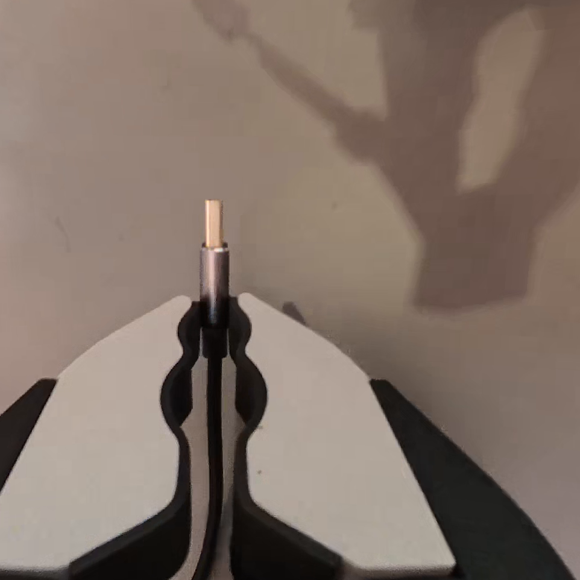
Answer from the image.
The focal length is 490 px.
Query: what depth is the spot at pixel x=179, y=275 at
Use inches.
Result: ~7.3 inches
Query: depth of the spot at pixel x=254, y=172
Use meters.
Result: ~0.188 meters
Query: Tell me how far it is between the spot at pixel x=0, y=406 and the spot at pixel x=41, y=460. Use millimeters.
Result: ~155 millimeters
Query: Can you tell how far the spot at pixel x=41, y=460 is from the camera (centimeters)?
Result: ~7.0 centimeters
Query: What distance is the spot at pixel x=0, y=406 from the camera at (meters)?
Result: ~0.194 meters
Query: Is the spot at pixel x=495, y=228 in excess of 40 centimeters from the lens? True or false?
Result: False
